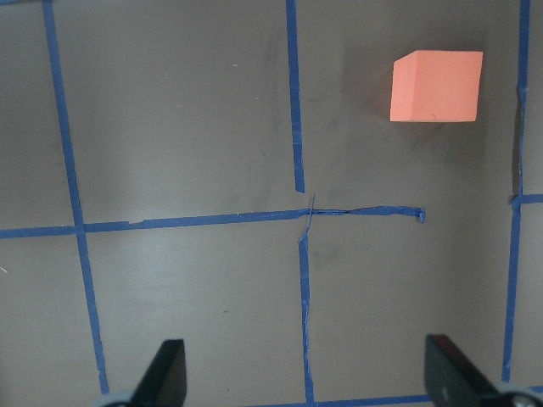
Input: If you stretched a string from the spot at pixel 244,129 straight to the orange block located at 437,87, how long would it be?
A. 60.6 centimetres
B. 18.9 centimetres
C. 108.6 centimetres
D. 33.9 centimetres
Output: B
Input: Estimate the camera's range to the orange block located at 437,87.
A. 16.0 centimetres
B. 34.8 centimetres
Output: B
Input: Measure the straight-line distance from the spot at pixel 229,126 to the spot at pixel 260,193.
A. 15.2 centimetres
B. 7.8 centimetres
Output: B
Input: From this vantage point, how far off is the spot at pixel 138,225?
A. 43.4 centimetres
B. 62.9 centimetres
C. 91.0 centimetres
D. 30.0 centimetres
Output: A
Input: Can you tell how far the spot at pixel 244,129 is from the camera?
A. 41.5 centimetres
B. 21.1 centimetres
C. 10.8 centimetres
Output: A
